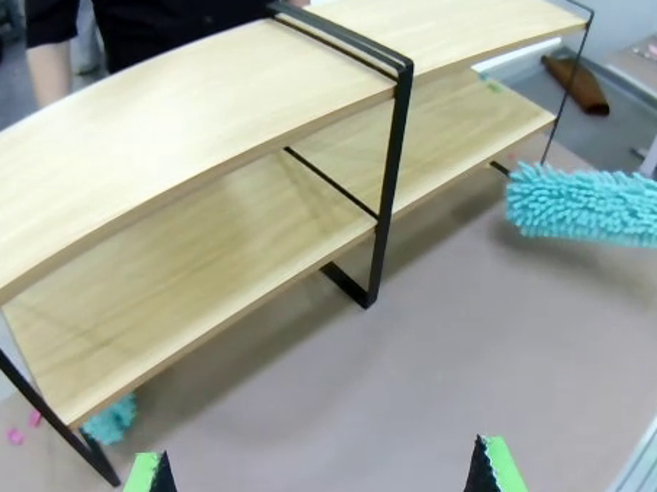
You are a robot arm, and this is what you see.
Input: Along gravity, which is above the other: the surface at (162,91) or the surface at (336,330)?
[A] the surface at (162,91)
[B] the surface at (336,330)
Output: [A] the surface at (162,91)
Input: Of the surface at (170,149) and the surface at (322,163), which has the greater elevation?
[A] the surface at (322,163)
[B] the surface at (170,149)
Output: [B] the surface at (170,149)
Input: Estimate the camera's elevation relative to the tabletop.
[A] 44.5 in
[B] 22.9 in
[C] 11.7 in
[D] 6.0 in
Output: [B] 22.9 in
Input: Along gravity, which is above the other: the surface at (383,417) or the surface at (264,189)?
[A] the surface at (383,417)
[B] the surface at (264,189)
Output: [B] the surface at (264,189)
